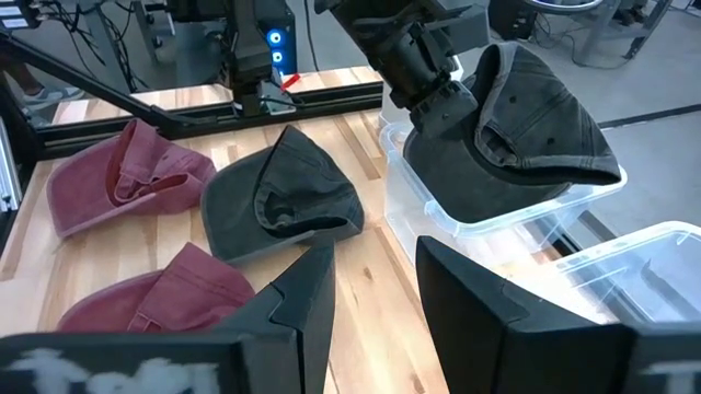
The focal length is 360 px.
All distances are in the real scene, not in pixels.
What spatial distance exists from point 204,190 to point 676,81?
12.758ft

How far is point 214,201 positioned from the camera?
1.621ft

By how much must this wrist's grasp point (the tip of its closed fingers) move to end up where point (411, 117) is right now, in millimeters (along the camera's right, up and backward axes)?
(49, 92, -229)

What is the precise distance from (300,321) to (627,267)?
0.456 m

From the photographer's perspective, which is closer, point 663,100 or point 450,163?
point 450,163

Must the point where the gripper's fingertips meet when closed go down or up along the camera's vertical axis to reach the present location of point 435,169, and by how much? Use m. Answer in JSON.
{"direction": "up", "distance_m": 0.052}

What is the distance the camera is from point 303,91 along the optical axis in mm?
757

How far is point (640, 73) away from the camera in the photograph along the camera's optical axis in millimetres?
2976

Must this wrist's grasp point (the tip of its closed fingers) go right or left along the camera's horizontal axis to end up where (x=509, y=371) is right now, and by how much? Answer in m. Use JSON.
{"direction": "right", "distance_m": 0.017}

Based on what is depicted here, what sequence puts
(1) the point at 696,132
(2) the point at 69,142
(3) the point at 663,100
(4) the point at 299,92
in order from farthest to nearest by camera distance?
(3) the point at 663,100 → (1) the point at 696,132 → (4) the point at 299,92 → (2) the point at 69,142

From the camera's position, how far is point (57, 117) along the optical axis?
65.9 centimetres

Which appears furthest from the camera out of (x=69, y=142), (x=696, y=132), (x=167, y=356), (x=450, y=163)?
(x=696, y=132)

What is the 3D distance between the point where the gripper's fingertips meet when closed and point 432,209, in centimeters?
26.2

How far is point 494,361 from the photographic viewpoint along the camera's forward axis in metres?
0.066

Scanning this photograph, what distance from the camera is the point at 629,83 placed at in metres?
2.855

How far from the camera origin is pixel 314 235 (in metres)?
0.451

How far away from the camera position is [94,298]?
0.379m

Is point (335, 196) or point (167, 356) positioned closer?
point (167, 356)

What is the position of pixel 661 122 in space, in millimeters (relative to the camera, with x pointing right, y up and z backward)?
(2190, 513, -2467)

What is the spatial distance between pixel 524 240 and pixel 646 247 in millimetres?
129

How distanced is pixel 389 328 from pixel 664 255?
30.8cm

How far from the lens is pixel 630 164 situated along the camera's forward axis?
6.925 feet

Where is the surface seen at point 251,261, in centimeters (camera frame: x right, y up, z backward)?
(-13.0, -8.8, -47.6)

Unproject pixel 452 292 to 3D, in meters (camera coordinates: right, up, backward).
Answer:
(0.024, -0.023, -0.083)

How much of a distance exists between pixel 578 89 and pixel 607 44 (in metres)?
1.022

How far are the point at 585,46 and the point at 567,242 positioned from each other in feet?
10.967

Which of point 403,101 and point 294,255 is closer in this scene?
point 403,101
